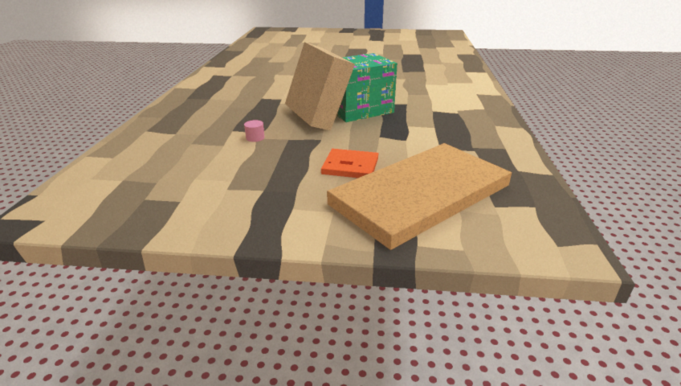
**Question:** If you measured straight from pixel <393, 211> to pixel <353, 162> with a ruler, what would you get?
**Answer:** 15 centimetres

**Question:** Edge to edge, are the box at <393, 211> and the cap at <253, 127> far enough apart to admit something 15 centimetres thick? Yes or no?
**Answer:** Yes

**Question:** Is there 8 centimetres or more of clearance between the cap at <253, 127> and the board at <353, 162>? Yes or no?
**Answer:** Yes

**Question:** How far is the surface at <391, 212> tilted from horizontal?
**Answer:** 0°

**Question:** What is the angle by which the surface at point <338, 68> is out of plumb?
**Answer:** 0°

